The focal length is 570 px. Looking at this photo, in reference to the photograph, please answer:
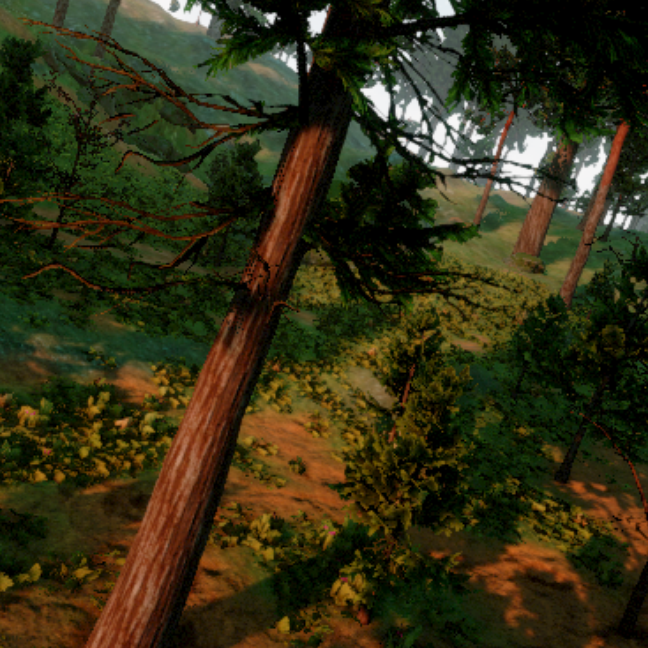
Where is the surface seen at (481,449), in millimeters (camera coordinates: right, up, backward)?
(4270, -3393, -15111)

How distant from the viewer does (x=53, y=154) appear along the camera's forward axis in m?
29.9

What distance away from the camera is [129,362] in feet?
46.3

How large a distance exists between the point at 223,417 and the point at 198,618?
3083 mm

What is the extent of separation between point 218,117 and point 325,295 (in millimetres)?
44728

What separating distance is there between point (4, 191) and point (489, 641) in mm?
14038

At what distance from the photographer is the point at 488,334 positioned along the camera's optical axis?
81.7 ft

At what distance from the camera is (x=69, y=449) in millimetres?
10001

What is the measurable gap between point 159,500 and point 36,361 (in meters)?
8.67

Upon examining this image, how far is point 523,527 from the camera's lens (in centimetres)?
1146

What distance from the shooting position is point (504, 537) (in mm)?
10768

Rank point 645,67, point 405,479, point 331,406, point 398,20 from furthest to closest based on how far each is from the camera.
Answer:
point 331,406 > point 405,479 > point 398,20 > point 645,67

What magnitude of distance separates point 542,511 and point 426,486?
279 inches

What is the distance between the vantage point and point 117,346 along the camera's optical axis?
47.2ft

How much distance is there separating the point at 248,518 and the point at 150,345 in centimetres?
719

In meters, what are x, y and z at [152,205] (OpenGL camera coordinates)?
(-9.45, 6.55, -31.74)

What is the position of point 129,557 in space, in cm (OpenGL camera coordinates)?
(-184, -223, -543)

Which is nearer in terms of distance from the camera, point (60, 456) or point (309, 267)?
point (60, 456)

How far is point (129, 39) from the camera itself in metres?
67.6

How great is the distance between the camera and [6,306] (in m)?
13.5

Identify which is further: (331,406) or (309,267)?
(309,267)

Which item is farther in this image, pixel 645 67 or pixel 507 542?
pixel 507 542

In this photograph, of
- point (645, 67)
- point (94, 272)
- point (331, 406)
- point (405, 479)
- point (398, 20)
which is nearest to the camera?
point (645, 67)
